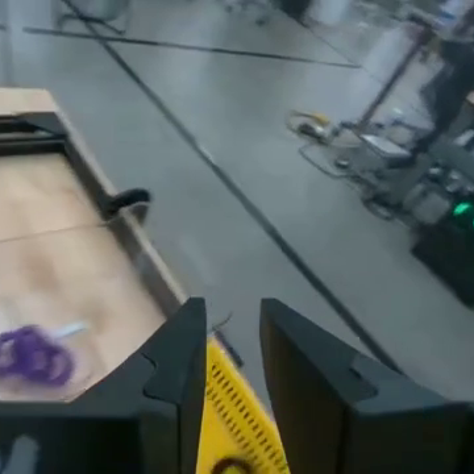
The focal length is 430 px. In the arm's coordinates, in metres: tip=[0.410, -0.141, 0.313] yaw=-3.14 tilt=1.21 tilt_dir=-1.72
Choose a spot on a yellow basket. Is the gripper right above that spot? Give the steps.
Yellow basket: pixel (238, 435)
Spot straight below the gripper: below the picture
Gap right in the picture ≈ 0.161 m
Gap up in the picture ≈ 0.111 m
Picture right, in the arm's axes = (cos(yaw), sin(yaw)) = (cos(-3.14), sin(-3.14)) = (-1.000, -0.002)
Picture up, in the arm's axes = (-sin(yaw), cos(yaw)) = (0.002, -1.000)
Move = gap right × picture right + gap up × picture up = 0.161 × (-1.000, -0.002) + 0.111 × (0.002, -1.000) = (-0.161, -0.111) m
New position = tip + move = (0.410, -0.141) + (-0.161, -0.111) = (0.249, -0.252) m
Length of the move = √((-0.161)² + (-0.111)²) = 0.196 m
Lined up (within 0.02 m)? 0.196 ≥ 0.02, so no
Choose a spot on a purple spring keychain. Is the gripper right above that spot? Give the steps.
Purple spring keychain: pixel (25, 356)
Spot straight below the gripper: below the picture
Gap right in the picture ≈ -0.056 m
Gap up in the picture ≈ 0.150 m
Picture right, in the arm's axes = (cos(yaw), sin(yaw)) = (cos(-3.14), sin(-3.14)) = (-1.000, -0.002)
Picture up, in the arm's axes = (-sin(yaw), cos(yaw)) = (0.002, -1.000)
Move = gap right × picture right + gap up × picture up = -0.056 × (-1.000, -0.002) + 0.150 × (0.002, -1.000) = (0.056, -0.150) m
New position = tip + move = (0.410, -0.141) + (0.056, -0.150) = (0.466, -0.291) m
Length of the move = √(0.056² + (-0.150)²) = 0.160 m
Lined up (within 0.02 m)? 0.160 ≥ 0.02, so no
